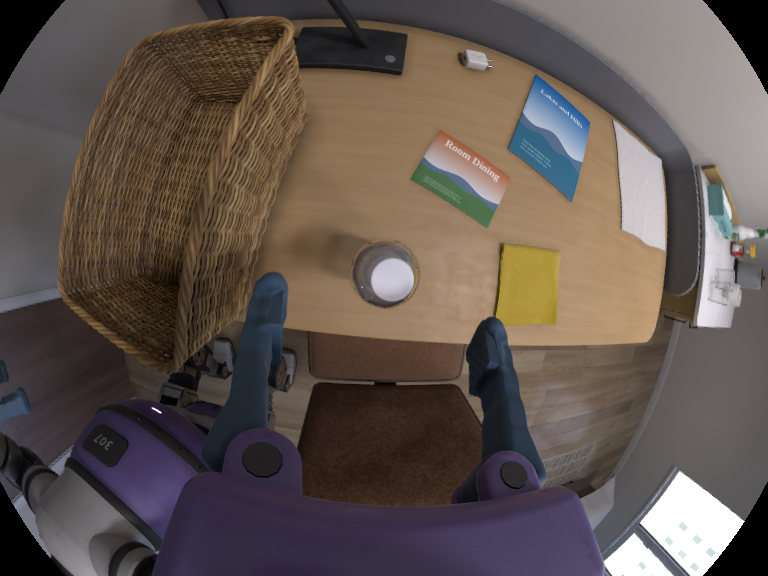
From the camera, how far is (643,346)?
1.434 meters

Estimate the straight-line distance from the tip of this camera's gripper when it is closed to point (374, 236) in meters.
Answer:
0.257

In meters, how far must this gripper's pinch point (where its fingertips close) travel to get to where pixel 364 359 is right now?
0.594

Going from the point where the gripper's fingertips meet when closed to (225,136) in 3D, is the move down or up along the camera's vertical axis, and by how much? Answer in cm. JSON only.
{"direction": "up", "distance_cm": 13.8}

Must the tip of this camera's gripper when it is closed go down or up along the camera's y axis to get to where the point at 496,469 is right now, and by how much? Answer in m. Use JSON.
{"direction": "down", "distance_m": 0.033}

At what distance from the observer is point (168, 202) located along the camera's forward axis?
1.061ft

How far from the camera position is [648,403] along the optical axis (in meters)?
1.602

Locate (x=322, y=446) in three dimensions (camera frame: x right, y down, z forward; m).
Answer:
(-0.123, 0.316, 0.440)

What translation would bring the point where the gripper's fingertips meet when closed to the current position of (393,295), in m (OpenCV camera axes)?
(0.007, -0.011, 0.046)

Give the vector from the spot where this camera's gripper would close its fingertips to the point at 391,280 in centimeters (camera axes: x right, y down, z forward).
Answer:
(0.5, -2.1, 4.4)

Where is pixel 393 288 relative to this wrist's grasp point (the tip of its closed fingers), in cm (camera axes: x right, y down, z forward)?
(0.7, -1.6, 4.5)

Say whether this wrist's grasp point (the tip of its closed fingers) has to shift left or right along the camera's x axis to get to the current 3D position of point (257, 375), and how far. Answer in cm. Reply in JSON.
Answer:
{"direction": "left", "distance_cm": 3.8}

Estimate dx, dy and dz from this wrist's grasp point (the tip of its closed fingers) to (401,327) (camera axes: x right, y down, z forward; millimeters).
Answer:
(27, 45, 263)

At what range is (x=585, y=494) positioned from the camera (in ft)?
4.269

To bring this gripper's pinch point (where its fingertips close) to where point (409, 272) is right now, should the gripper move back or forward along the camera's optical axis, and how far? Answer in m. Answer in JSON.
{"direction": "forward", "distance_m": 0.044}

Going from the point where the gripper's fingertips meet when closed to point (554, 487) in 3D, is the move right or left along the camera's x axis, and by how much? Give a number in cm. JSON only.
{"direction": "right", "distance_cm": 4.1}

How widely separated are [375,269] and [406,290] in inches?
1.03

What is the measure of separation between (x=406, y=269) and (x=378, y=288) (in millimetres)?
23

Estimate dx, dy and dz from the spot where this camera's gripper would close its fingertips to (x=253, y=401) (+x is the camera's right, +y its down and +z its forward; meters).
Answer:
(-0.036, 0.015, -0.075)

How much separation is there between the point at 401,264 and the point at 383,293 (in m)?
0.024
